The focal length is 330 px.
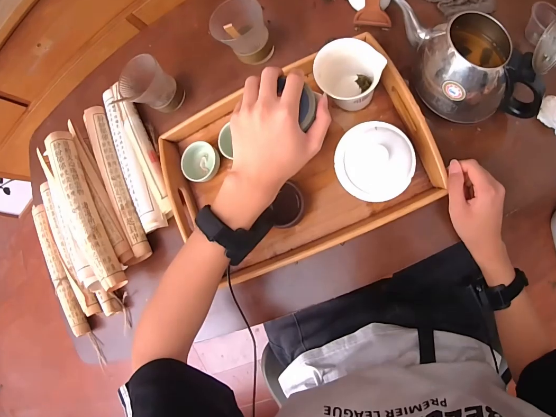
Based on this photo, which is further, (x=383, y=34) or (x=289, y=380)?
(x=289, y=380)

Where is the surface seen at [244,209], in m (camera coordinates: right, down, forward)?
(-0.034, 0.001, 0.339)

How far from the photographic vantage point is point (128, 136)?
0.505 metres

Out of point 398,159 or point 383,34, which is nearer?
point 398,159

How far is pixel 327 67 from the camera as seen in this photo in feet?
1.227

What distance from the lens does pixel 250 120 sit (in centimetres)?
32.5

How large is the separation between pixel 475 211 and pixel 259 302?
0.328m

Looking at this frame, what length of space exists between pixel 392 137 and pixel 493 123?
0.594 ft

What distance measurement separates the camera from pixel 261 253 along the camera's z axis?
459 mm

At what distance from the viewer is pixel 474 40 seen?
0.343 m

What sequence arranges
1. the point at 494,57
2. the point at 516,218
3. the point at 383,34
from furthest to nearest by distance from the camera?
the point at 516,218
the point at 383,34
the point at 494,57

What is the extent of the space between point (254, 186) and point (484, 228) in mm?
278

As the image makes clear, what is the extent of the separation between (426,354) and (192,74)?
0.580 metres

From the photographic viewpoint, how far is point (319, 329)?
1.722ft

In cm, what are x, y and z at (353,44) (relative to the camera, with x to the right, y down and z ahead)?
(8.7, -19.6, 34.8)

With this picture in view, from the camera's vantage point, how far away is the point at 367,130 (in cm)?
36.6

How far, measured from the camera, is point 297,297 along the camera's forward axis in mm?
455

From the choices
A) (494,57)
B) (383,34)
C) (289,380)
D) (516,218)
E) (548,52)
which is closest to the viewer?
(548,52)

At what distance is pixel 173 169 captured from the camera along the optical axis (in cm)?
47.6

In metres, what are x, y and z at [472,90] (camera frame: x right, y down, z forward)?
(0.237, -0.144, 0.329)

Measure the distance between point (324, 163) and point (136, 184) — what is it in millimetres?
302

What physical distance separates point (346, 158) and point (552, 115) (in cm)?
32.9
